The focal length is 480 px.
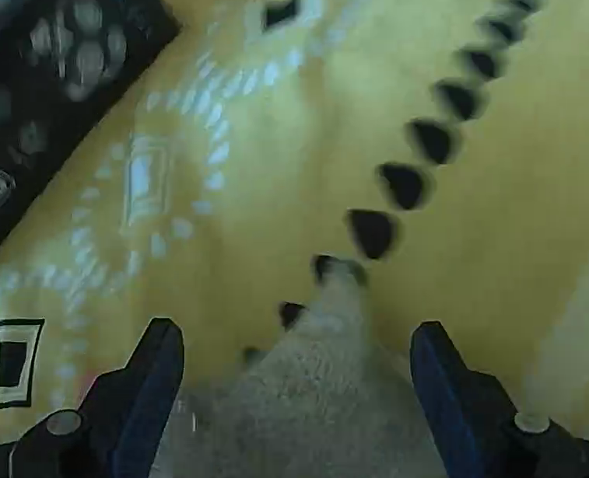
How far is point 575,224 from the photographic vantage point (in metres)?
0.125

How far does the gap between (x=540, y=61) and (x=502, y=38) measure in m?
0.018

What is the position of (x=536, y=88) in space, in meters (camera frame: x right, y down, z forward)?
(0.084, -0.051, 0.144)

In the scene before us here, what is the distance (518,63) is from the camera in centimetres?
14.9

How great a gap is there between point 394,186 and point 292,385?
2.70 inches

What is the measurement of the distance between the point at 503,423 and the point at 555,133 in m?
0.100

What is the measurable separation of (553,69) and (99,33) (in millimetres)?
196

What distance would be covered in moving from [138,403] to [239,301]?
0.071 m

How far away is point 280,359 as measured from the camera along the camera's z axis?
0.447 ft

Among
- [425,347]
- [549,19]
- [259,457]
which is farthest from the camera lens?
[549,19]

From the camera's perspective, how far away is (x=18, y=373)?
0.555 ft

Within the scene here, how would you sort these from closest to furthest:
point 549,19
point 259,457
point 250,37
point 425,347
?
point 425,347 → point 259,457 → point 549,19 → point 250,37

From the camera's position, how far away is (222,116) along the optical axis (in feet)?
0.595

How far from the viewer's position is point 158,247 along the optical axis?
172 millimetres

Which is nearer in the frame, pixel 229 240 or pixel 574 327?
pixel 574 327

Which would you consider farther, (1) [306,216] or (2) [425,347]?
(1) [306,216]

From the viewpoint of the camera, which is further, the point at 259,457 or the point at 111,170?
the point at 111,170

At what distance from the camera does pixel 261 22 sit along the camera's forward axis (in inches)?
7.56

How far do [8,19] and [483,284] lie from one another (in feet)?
0.679

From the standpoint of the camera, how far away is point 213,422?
0.138 m

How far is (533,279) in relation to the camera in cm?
12.5

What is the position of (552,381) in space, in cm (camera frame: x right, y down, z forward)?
(7.0, 4.0, 11.3)

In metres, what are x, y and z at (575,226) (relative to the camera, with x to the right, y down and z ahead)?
(0.083, -0.003, 0.125)
